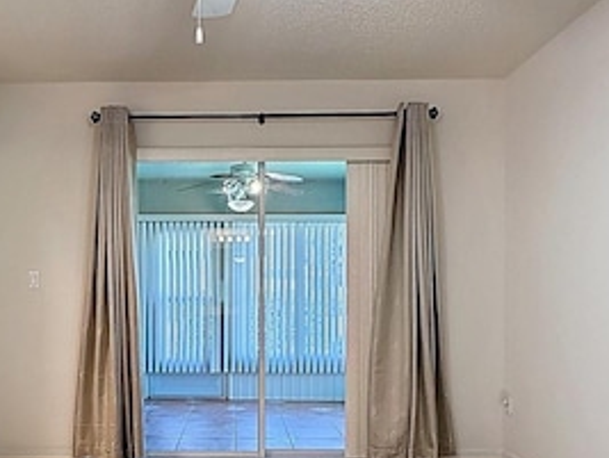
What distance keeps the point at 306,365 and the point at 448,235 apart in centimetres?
138

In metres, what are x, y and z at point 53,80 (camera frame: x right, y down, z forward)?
(-1.59, -0.91, 4.22)

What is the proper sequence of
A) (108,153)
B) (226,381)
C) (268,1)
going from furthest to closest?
(226,381) → (108,153) → (268,1)

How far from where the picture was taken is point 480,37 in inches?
151

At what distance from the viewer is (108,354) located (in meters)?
3.93

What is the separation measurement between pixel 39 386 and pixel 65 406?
0.21m

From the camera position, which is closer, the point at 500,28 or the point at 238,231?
the point at 500,28

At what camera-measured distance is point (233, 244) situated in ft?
15.8

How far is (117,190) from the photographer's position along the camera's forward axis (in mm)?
4053

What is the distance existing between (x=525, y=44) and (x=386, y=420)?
2.26 m

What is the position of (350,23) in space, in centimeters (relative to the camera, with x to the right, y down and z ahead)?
(20, -100, 355)

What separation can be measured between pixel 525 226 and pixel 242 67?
189 cm

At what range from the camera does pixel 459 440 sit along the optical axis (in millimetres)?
4271

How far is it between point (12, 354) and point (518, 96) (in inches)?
137

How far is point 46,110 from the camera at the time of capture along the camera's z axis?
13.9 feet

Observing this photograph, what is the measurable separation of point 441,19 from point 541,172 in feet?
3.40

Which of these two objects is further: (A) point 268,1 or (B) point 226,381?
(B) point 226,381

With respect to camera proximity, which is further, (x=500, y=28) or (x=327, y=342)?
(x=327, y=342)

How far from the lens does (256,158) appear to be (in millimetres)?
4363

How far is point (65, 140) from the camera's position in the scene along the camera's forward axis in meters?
4.25

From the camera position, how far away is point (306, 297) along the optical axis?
4846 mm

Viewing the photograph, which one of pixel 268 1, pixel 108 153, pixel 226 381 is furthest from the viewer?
pixel 226 381

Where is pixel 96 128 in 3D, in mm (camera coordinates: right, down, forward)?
(-1310, -612, 4198)
